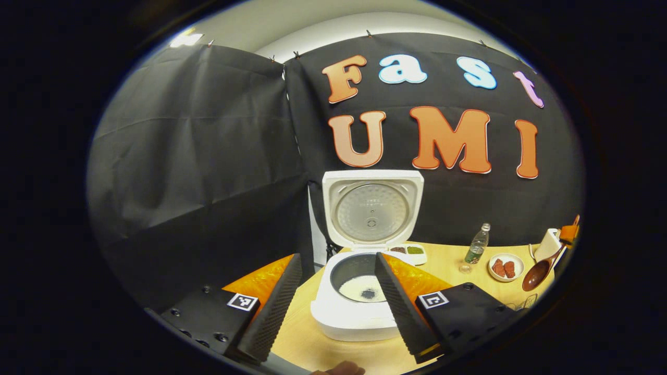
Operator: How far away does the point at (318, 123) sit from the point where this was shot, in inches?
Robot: 37.8 inches
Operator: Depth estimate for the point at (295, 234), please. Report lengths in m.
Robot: 1.031 metres
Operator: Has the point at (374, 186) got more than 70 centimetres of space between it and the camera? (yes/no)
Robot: no
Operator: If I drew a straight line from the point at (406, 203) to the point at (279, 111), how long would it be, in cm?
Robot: 93.7 centimetres
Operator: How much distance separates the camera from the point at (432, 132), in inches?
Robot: 22.0 inches
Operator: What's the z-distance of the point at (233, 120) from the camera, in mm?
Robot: 610 millimetres
